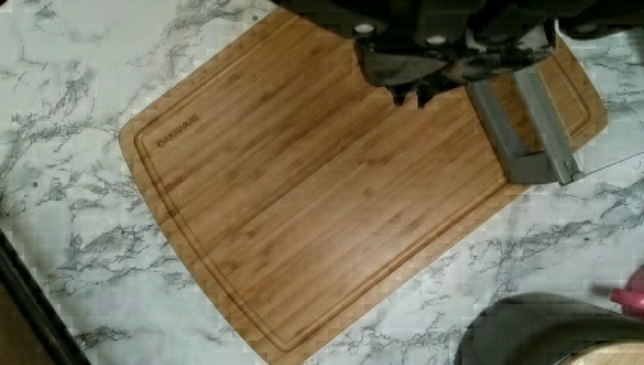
Prompt: Estimate depth: the bamboo cutting board at 304,198.
Options: 66.6 centimetres | 45.9 centimetres | 21.9 centimetres | 31.7 centimetres
Response: 45.9 centimetres

Prompt: Does the point at 356,342 lie beyond 20 centimetres of the camera?
Options: No | Yes
Response: Yes

Prompt: Please compute the straight-line distance between the bamboo cutting board at 304,198 and the point at 356,342.
Options: 22.6 centimetres | 14.9 centimetres
Response: 14.9 centimetres

